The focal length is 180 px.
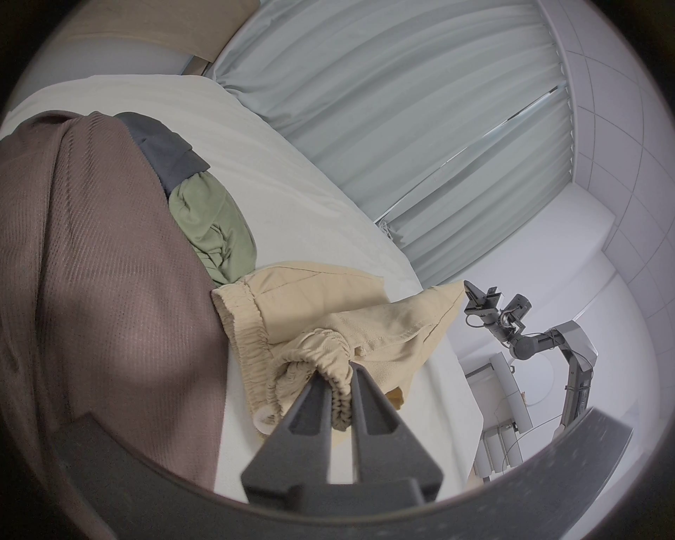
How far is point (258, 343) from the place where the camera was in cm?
14.0

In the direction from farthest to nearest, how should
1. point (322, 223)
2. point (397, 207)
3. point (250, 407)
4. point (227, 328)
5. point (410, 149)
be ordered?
point (397, 207)
point (410, 149)
point (322, 223)
point (227, 328)
point (250, 407)

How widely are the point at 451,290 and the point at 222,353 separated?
0.367m

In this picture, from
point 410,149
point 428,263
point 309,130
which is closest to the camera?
point 309,130

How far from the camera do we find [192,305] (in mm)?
113

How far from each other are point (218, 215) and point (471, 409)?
112.6 centimetres

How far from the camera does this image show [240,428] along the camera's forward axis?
0.104 m

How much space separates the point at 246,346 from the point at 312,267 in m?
0.156

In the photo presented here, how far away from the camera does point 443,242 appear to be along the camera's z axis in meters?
1.647

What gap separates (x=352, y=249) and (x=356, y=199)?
2.693 ft

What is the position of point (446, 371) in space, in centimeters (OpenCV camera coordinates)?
(42.0, 38.8, 58.1)

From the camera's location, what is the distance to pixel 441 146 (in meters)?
0.964

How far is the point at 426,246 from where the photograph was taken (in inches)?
65.47

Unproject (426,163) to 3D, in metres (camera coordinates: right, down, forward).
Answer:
(0.603, -0.726, 1.056)

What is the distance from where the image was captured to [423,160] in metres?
1.036

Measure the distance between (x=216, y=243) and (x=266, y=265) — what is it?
0.083 meters

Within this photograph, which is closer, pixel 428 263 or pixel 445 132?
pixel 445 132

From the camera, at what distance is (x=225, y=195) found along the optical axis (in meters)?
0.184

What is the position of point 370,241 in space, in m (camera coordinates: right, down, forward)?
(0.146, -0.128, 0.801)

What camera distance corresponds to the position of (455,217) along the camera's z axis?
1.426 meters

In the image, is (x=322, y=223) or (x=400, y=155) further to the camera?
(x=400, y=155)

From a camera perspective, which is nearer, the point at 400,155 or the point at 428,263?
the point at 400,155

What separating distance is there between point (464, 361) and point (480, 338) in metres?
0.362
